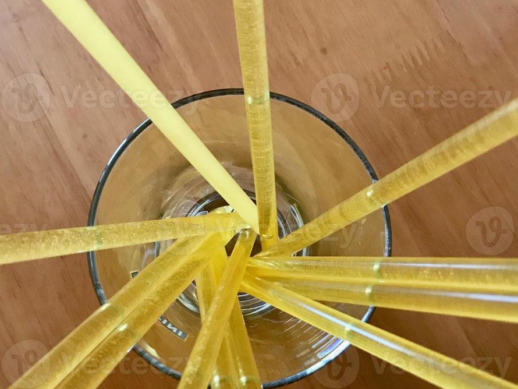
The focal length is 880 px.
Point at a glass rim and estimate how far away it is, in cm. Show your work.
Location: (210, 95)
Endpoints: (103, 169), (373, 307)
Span in pixels = sqrt((373 - 103)^2 + (307 - 169)^2) = 303 px
Real span: about 7.9 cm
Depth = focal length * real span / span in pixels = 880 * 7.9 / 303 = 22.9 cm
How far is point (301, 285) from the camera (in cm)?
21.3
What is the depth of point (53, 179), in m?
0.267
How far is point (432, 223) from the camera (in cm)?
26.3
